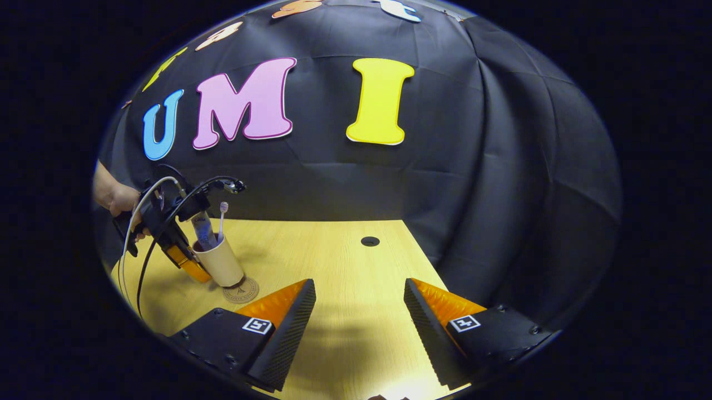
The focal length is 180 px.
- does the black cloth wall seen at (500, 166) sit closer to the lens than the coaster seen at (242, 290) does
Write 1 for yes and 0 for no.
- 0
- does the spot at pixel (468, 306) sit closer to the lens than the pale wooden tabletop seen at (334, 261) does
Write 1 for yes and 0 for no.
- 1
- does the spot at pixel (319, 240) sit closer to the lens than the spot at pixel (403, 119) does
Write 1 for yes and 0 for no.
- 0
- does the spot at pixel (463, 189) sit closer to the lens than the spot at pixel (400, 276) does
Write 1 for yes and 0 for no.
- 0
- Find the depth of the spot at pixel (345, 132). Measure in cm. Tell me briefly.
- 44.9 cm.
